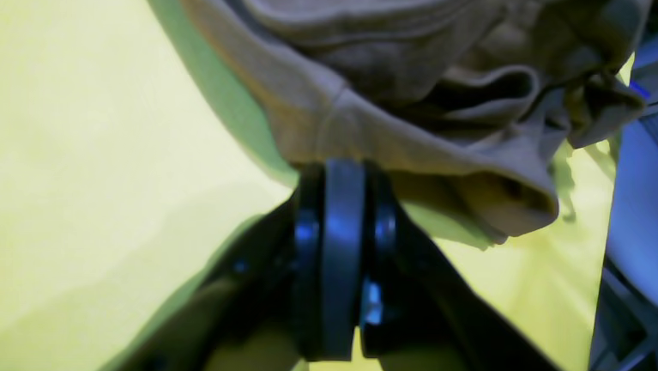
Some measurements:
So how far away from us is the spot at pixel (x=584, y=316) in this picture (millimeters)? 220
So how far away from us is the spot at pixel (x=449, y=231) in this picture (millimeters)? 180
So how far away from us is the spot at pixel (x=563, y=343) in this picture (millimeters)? 202
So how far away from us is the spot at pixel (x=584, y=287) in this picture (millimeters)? 228
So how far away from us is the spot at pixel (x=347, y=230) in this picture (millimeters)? 93
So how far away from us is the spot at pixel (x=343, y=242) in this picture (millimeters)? 92
